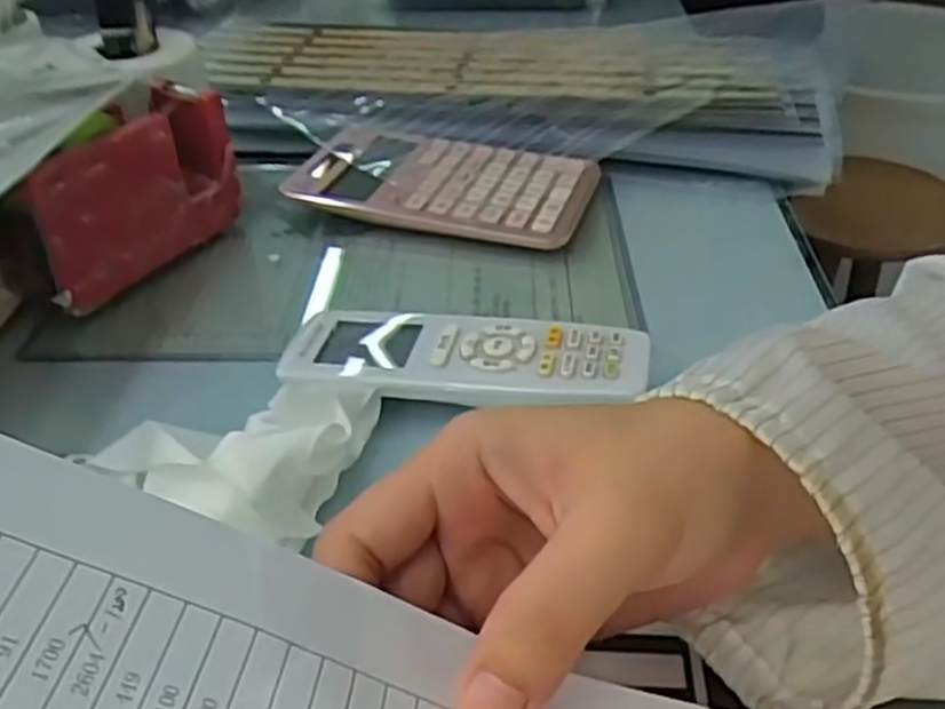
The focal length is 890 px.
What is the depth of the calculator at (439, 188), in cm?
56.0
